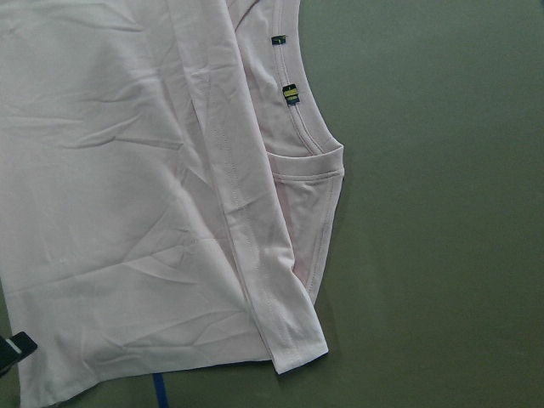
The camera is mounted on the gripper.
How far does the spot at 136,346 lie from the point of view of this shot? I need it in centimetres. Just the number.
36.2
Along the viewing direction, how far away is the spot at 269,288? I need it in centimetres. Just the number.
34.2
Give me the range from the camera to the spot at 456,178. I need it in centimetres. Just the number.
31.8
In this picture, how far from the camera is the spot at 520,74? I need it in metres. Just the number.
0.311
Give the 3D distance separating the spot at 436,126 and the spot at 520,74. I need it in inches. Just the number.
3.0
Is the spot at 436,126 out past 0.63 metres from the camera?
No.
